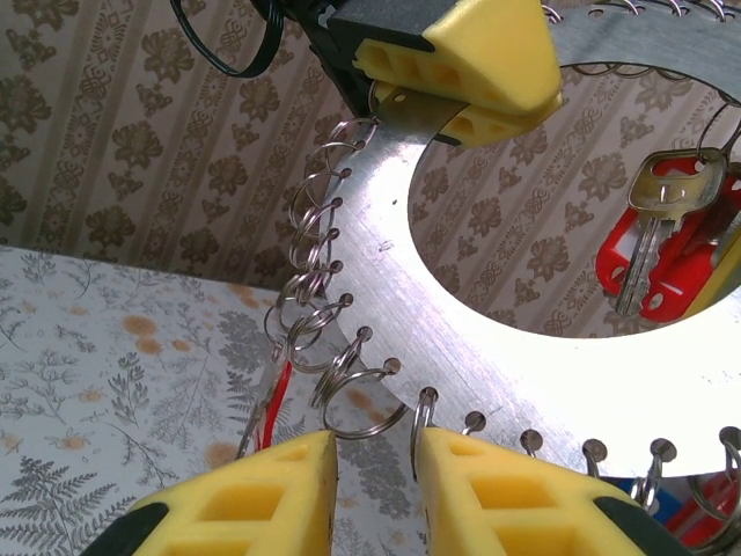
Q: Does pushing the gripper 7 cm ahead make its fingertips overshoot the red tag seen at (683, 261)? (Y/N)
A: Y
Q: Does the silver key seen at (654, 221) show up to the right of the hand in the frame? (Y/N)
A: Y
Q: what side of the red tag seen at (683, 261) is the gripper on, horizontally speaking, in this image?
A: left
